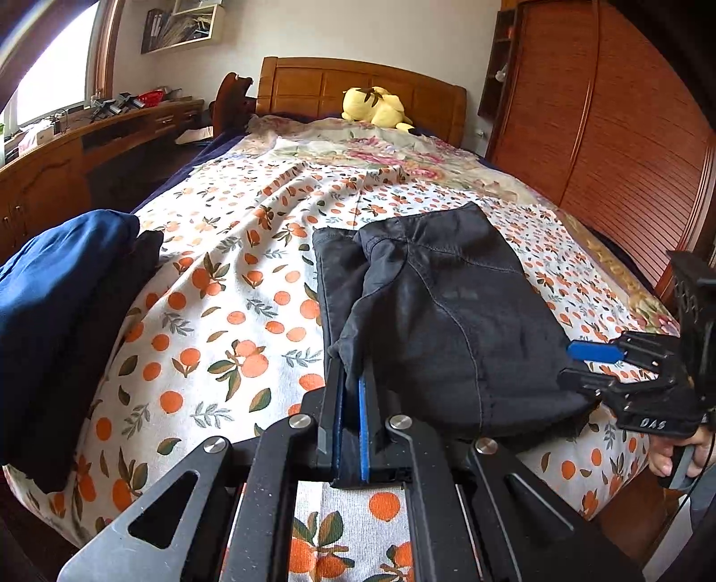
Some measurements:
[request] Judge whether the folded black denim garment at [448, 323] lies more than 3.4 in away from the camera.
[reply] Yes.
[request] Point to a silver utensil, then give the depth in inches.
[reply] I can't answer that: there isn't a silver utensil in the photo.
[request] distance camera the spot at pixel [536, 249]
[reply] The distance from the camera to the spot at pixel [536, 249] is 21.9 in.
